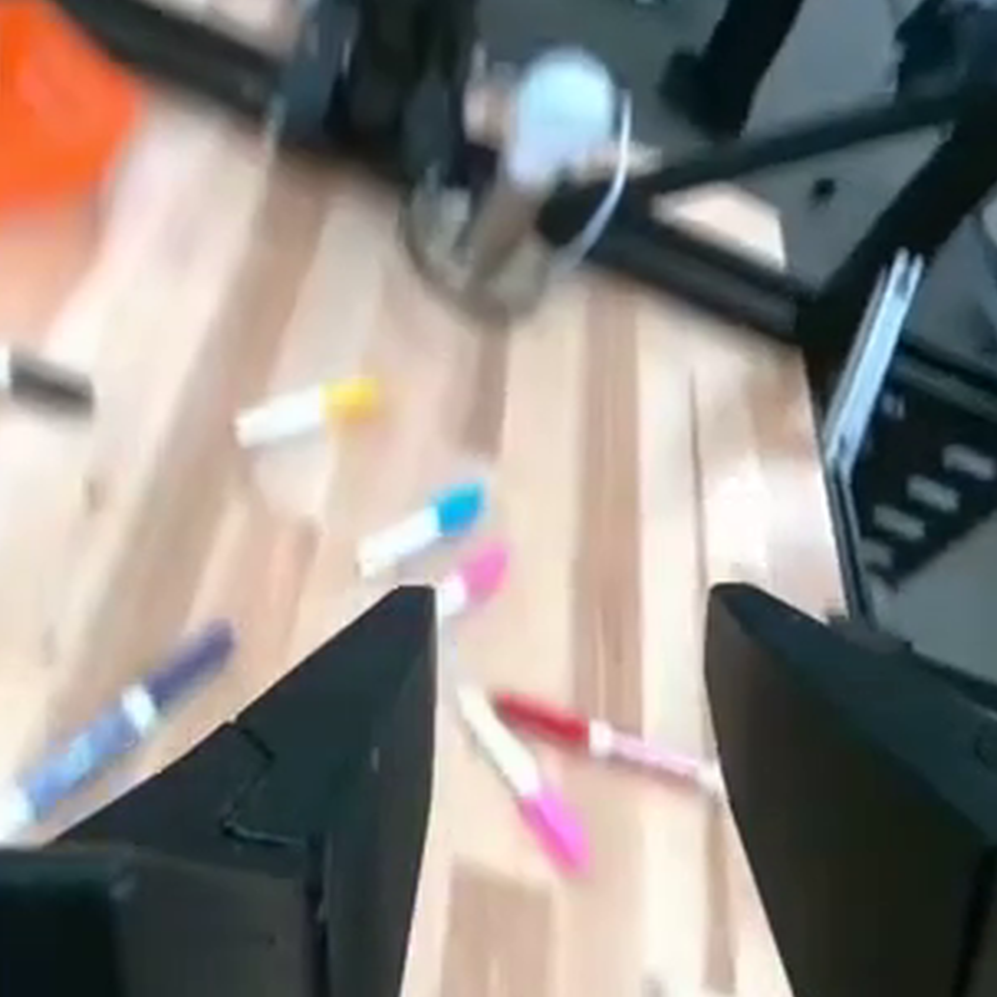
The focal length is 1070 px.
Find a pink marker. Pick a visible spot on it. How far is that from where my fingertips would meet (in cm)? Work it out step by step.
Where the fingertips would meet: at (582, 640), depth ≈ 11.0 cm
Pink marker: at (547, 817), depth ≈ 46.1 cm
Ahead = object depth − fingertip depth = 46.1 − 11.0 = 35.1 cm
Right of the fingertips ≈ 1.8 cm
Down from the fingertips ≈ 13.8 cm
Total distance = √(ahead² + right² + down²) = √(35.1² + 1.8² + 13.8²) = 37.8 cm
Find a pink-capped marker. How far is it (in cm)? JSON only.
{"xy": [465, 590], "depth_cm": 51.6}
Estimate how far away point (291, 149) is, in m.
0.70
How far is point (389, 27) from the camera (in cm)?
65.4
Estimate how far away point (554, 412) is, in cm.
63.9
